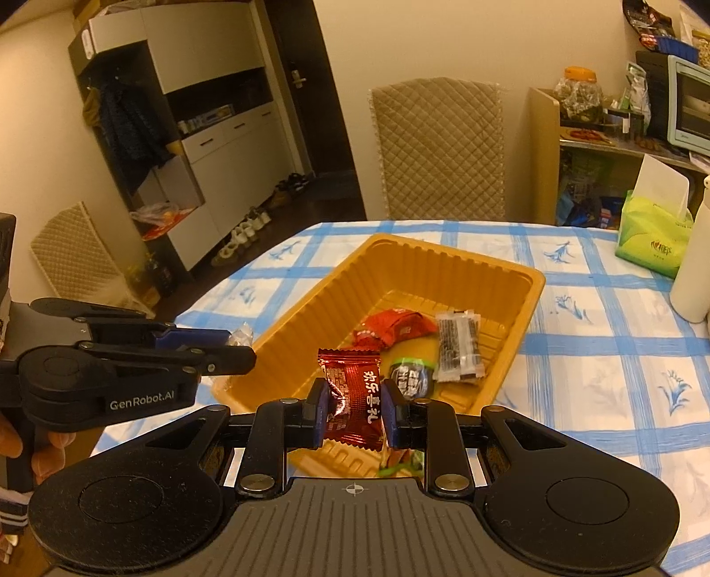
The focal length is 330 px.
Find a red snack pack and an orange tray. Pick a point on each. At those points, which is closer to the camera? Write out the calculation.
Red snack pack: pixel (351, 371), depth ≈ 14.7 cm
Orange tray: pixel (390, 271), depth ≈ 41.0 cm
Compare the depths: 14.7 < 41.0
Answer: red snack pack
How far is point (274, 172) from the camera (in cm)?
273.2
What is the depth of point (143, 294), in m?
1.844
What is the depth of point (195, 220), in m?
2.017
